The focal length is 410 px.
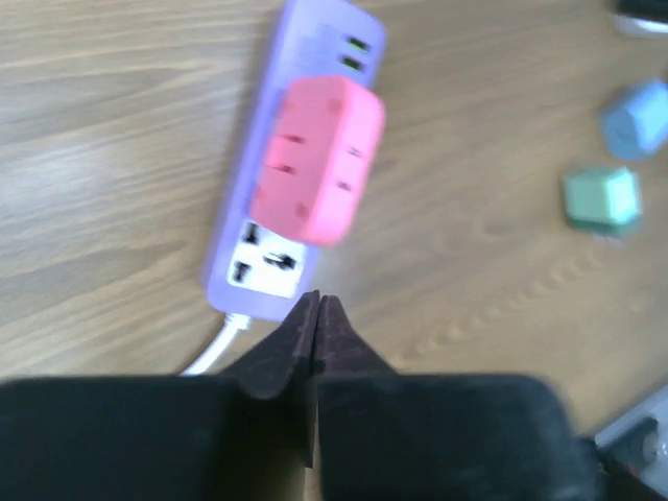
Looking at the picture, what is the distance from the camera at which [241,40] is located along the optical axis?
0.20 meters

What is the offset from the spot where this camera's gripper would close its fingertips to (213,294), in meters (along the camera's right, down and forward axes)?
(-0.053, 0.002, 0.046)

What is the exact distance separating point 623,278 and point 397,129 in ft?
0.93

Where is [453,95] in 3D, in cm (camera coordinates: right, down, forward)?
(7.5, -10.3, 26.1)

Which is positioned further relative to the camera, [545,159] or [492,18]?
[545,159]

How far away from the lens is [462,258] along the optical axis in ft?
0.96

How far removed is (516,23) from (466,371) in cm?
25.1

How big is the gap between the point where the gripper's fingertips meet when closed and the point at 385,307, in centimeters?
13.3

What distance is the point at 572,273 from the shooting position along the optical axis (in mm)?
347

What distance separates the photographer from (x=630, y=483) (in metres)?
0.39

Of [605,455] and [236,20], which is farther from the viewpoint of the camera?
[605,455]

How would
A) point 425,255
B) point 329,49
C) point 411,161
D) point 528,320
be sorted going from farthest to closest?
point 528,320 > point 425,255 > point 411,161 > point 329,49

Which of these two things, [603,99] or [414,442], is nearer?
[414,442]

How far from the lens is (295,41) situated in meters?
0.18

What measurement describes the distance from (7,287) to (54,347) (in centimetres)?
3.5

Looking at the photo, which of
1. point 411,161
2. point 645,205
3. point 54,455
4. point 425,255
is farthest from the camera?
point 645,205

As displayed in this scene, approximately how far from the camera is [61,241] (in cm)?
19.1

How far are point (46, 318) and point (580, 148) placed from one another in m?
0.37

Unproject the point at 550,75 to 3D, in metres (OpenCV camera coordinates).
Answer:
(0.153, -0.130, 0.290)

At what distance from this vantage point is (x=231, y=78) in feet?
0.68

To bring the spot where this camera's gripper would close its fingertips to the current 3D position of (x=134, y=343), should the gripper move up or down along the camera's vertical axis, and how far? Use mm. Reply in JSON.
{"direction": "down", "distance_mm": 30}

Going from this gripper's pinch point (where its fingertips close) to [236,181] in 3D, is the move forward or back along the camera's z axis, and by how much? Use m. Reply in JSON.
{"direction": "forward", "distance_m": 0.042}

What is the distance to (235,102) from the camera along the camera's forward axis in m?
0.21

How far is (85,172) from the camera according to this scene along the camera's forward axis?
18.9 centimetres

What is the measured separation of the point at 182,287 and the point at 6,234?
0.08 meters

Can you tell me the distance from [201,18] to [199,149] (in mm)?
62

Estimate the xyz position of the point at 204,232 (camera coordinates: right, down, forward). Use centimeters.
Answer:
(-7.1, -1.3, 21.7)
